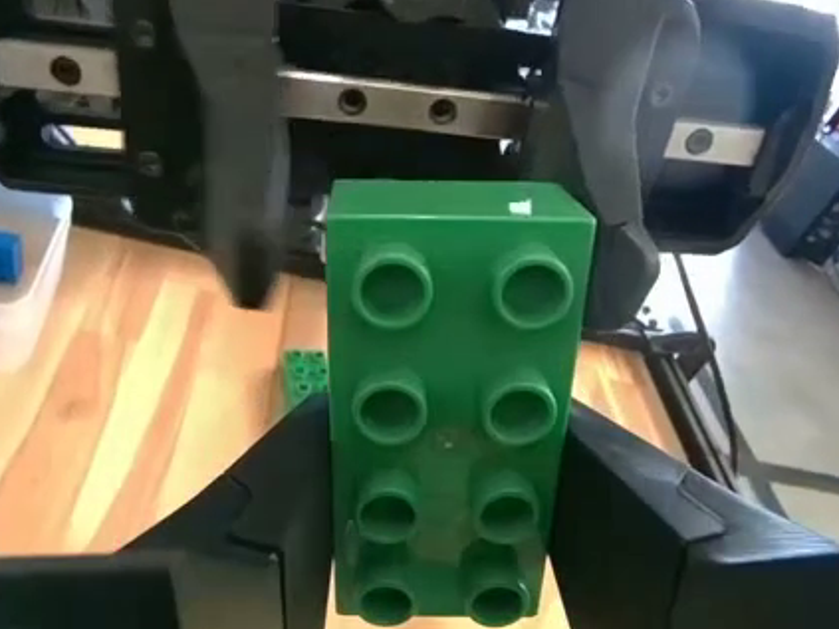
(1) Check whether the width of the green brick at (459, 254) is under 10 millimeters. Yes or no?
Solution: no
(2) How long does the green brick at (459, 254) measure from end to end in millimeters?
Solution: approximately 62 millimeters
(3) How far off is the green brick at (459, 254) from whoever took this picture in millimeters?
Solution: approximately 77 millimeters
